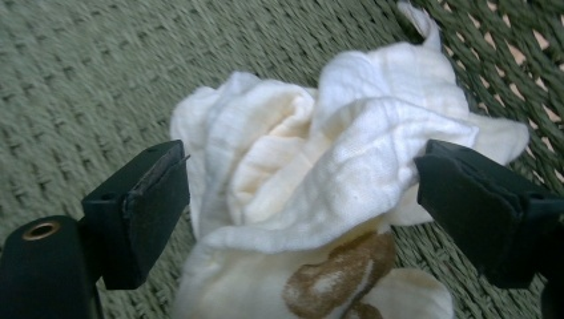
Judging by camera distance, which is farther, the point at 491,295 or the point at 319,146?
the point at 491,295

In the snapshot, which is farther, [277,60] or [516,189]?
[277,60]

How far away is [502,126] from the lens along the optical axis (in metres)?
0.123

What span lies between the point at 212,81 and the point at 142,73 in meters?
0.037

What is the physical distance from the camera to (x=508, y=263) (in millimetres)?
65

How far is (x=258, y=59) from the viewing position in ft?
0.511

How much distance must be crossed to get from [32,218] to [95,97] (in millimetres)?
65

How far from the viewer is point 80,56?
153 millimetres

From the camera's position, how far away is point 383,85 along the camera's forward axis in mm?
133

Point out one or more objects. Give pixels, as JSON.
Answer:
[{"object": "cloth", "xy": [319, 180]}]

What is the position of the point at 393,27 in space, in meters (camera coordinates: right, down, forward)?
(0.062, -0.074, 0.161)

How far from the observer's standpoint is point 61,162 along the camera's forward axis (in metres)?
0.141

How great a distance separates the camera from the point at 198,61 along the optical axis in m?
0.155

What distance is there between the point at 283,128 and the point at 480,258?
0.076 meters

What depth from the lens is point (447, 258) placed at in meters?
0.141

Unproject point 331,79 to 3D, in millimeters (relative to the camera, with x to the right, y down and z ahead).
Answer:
(21, -34, 122)

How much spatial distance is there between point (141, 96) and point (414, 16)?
144 mm

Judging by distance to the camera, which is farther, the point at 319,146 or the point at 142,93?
the point at 142,93
